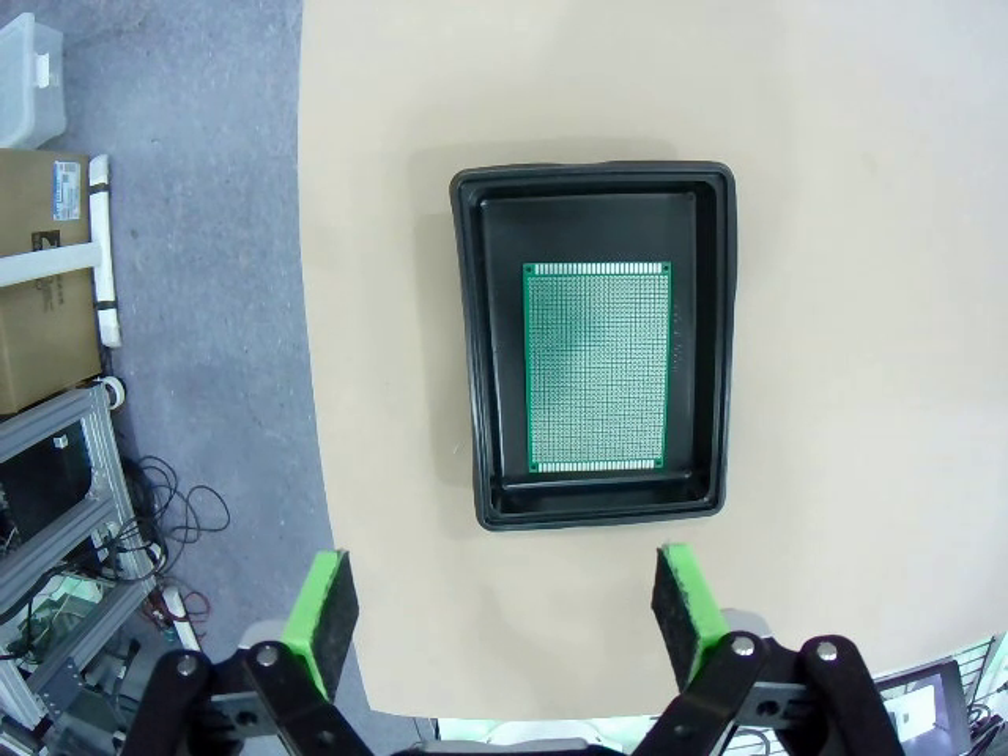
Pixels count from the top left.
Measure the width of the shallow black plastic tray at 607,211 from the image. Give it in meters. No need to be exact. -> roughly 0.13 meters
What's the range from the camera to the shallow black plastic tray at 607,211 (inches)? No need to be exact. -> roughly 11 inches
